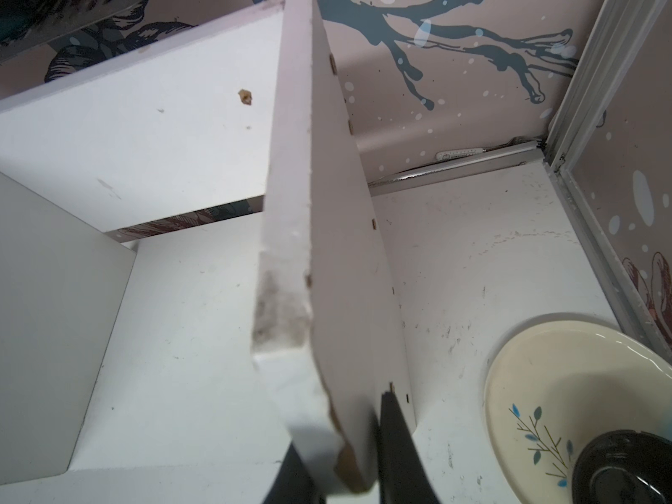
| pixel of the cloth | no cloth visible |
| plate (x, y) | (554, 371) |
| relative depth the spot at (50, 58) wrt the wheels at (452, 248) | not in this picture |
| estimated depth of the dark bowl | 25.1 cm |
